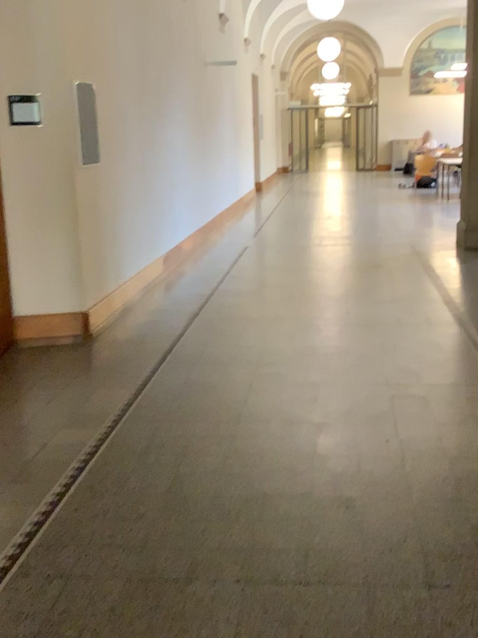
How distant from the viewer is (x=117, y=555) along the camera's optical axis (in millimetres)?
2820

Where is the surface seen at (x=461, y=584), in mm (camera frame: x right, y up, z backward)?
(733, -870, -2563)

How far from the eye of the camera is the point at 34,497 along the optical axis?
3.34m

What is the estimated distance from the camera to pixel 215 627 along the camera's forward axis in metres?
2.39

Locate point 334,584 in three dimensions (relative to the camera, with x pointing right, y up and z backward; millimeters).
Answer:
(318, -873, -2589)

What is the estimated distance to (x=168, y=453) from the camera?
3647mm

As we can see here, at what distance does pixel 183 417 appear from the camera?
4.07m

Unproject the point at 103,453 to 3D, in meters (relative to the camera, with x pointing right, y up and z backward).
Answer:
(-0.64, -0.63, -3.68)

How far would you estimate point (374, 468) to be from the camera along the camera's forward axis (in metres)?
3.41

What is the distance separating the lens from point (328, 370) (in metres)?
4.63

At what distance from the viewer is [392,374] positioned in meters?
4.54

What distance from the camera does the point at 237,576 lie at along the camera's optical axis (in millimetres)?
2655

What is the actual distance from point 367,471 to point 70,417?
167 cm
